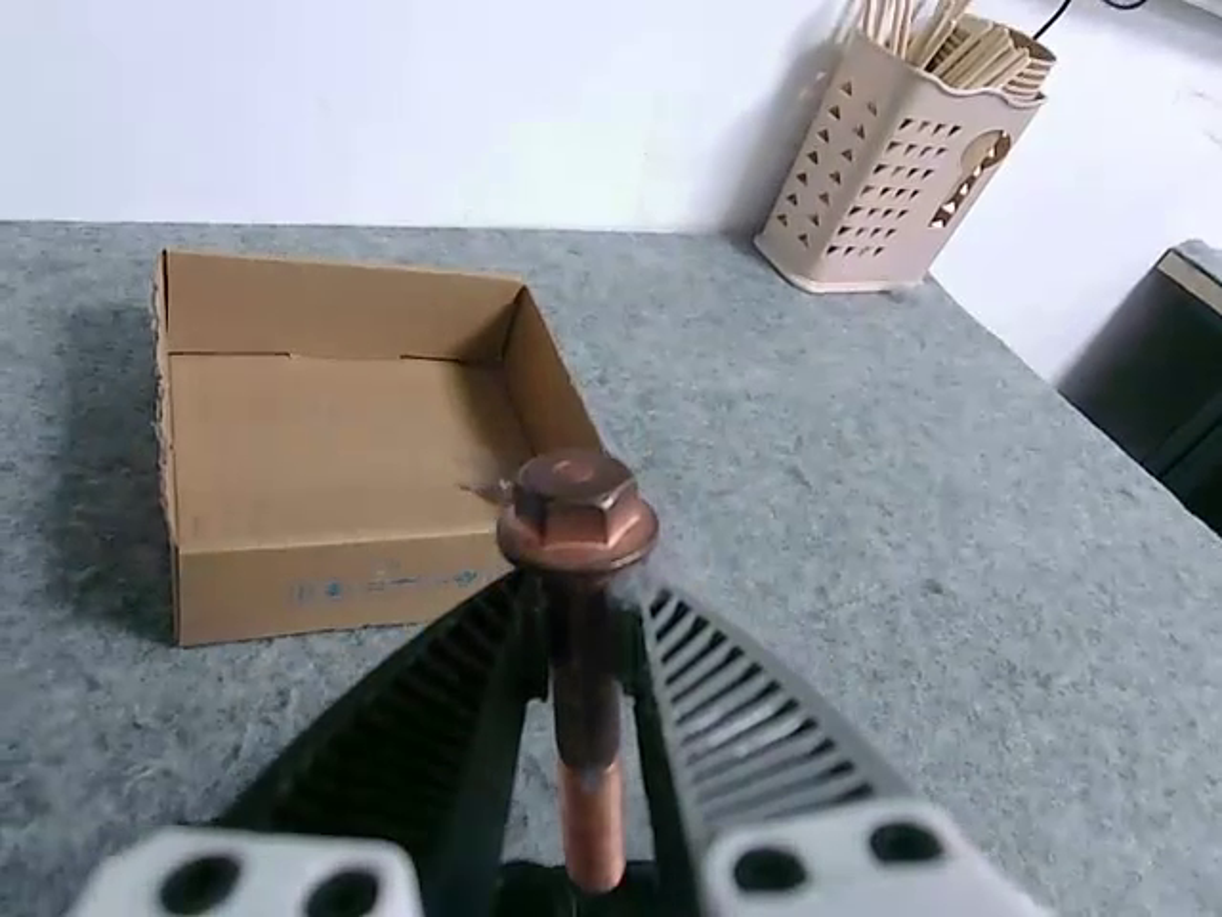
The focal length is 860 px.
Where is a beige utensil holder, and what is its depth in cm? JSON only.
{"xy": [907, 153], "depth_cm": 56.6}
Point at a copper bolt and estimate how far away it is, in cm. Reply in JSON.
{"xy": [579, 526], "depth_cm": 11.0}
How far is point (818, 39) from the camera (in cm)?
55.6
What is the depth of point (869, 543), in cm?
45.3
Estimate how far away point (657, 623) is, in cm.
10.9
